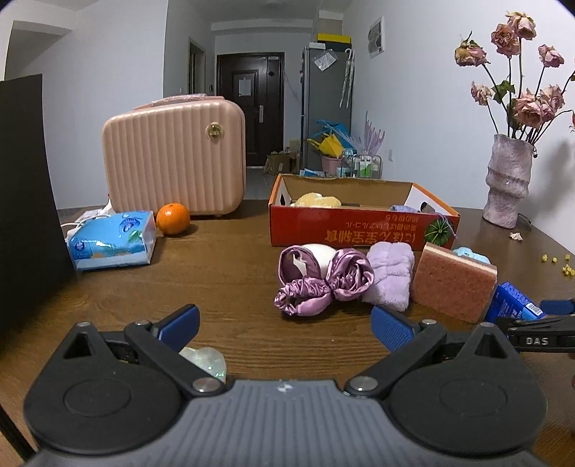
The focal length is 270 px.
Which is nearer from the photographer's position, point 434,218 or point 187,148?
point 434,218

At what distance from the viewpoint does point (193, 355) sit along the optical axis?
0.179 m

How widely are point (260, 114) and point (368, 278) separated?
4.750m

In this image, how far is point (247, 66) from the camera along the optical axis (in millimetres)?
3989

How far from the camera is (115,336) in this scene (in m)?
0.082

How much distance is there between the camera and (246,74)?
405.9 centimetres

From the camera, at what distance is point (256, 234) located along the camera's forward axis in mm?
485

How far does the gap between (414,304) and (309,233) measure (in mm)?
196

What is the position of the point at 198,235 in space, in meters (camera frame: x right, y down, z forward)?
(-0.161, -0.009, 0.478)

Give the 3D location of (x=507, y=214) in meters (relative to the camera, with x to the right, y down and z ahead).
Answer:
(0.594, -0.070, 0.537)

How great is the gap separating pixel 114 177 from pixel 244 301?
0.413 metres

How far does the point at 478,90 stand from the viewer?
1.599ft

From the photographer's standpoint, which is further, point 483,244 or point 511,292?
point 483,244

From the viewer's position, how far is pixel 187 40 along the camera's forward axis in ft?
8.370

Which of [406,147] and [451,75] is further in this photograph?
[406,147]

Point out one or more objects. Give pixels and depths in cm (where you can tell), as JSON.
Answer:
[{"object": "pink sponge", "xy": [451, 286], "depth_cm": 27.0}, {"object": "pale crinkled wad", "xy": [205, 361], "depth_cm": 17.5}, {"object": "black board", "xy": [25, 187]}, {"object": "lilac towel roll", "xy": [390, 278], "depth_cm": 29.3}, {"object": "tissue pack", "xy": [111, 240], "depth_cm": 34.7}, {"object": "red cardboard box", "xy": [363, 225], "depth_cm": 41.5}]

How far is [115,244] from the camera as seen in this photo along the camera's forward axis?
1.130 feet

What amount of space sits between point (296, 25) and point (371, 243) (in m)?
4.694
